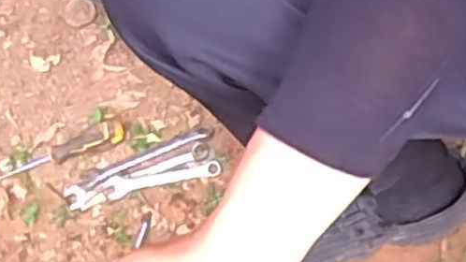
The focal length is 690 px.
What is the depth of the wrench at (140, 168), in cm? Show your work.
Edges: (64, 192), (210, 152)
Physical size parallel to the image plane ~ 19.0 cm
Size in the image = sqrt((210 - 64)**2 + (192 - 152)**2) = 151 px
Distance from the camera = focal length * physical size / size in the image = 690 * 19.0 / 151 = 86.8 cm
